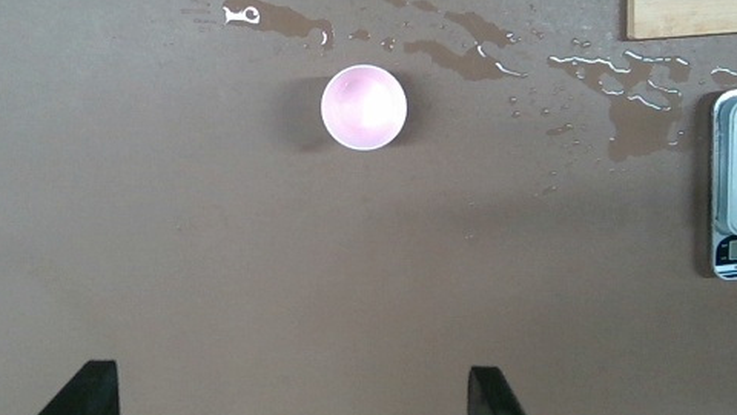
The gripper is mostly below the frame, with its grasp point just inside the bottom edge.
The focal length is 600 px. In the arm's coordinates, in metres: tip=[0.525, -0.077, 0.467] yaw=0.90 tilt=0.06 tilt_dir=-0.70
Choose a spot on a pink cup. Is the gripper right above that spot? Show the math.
Pink cup: pixel (363, 105)
Spot straight below the gripper: (323, 169)
Offset right in the image ≈ 0.042 m
Offset up in the image ≈ 0.068 m
Image right, in the arm's axes = (cos(yaw), sin(yaw)) = (cos(0.90), sin(0.90)) = (0.622, 0.783)
Image up, in the arm's axes = (-sin(yaw), cos(yaw)) = (-0.783, 0.622)
Move = offset right * image right + offset up * image up = 0.042 * (0.622, 0.783) + 0.068 * (-0.783, 0.622) = (-0.027, 0.075) m
Goal = tip + move = (0.525, -0.077) + (-0.027, 0.075) = (0.498, -0.002) m
Distance to move = sqrt((-0.027)^2 + 0.075^2) = 0.080 m
Lined up (within 0.02 m)? 0.080 >= 0.02, so no
